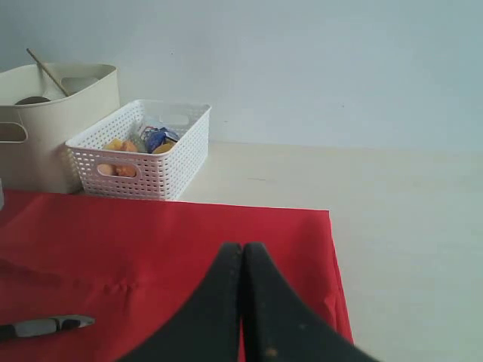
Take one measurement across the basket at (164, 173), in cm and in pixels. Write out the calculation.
True span ≈ 22.1 cm
Opposite edges: (67, 145), (206, 153)
Span in the image = √((206 - 67)² + (153 - 145)²) = 139 px
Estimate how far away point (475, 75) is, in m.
0.60
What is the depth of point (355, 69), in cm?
61.9
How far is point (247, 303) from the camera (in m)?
0.10
